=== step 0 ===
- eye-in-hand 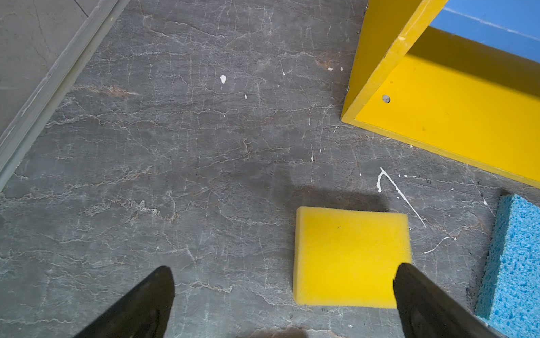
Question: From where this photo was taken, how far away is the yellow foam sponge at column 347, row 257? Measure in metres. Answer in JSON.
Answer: {"value_m": 0.19}

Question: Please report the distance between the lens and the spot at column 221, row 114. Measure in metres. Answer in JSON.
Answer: {"value_m": 0.25}

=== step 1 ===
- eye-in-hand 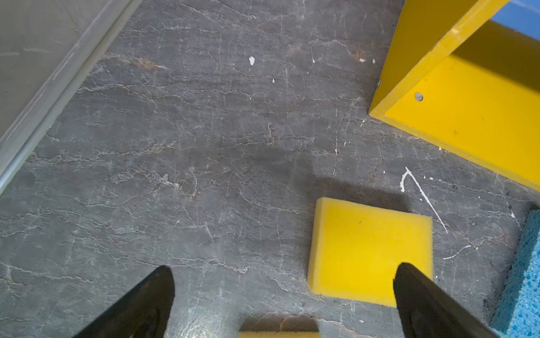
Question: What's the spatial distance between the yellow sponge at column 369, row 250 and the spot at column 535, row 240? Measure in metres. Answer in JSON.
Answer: {"value_m": 0.17}

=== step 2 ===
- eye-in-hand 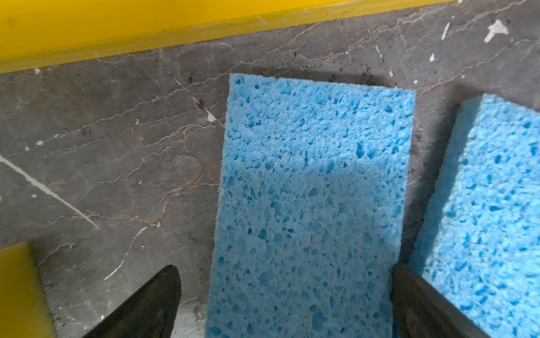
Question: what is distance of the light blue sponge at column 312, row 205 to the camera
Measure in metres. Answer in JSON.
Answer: {"value_m": 0.09}

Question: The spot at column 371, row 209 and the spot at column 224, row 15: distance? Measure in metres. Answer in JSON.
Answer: {"value_m": 0.10}

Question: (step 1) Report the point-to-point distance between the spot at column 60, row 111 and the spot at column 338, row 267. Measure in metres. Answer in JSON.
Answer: {"value_m": 0.30}

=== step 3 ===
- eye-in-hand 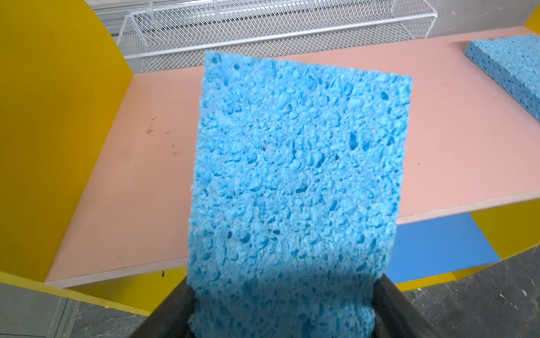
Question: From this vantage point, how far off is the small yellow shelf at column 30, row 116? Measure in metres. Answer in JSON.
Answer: {"value_m": 0.15}

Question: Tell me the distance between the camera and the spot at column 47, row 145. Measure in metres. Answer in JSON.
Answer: {"value_m": 0.15}

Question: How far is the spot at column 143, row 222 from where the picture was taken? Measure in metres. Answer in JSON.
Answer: {"value_m": 0.16}

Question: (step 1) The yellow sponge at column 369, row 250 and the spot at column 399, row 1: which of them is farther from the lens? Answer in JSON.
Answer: {"value": "spot at column 399, row 1"}

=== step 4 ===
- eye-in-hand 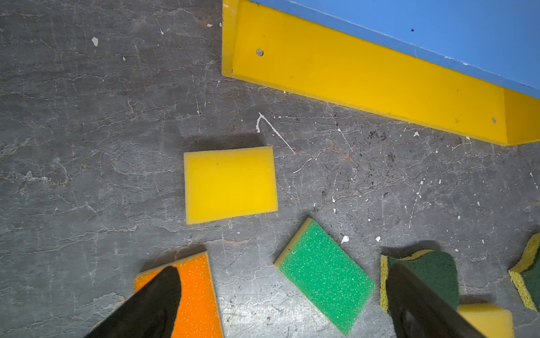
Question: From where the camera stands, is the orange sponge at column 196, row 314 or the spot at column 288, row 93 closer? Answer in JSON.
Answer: {"value": "orange sponge at column 196, row 314"}

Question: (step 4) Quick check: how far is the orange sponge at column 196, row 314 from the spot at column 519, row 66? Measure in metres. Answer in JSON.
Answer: {"value_m": 0.41}

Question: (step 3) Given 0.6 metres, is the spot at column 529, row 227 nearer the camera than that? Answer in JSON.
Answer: {"value": true}

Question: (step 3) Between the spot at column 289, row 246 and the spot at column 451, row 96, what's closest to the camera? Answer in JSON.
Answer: {"value": "spot at column 289, row 246"}

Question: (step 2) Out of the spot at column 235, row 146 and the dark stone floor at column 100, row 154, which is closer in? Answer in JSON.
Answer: {"value": "spot at column 235, row 146"}

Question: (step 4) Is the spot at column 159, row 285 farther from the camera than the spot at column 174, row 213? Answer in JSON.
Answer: {"value": false}

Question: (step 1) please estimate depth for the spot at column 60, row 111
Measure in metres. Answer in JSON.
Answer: {"value_m": 0.24}

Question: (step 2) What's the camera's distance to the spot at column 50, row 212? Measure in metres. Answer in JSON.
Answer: {"value_m": 0.13}

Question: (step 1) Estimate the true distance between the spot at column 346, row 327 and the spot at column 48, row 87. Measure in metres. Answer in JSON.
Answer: {"value_m": 0.42}

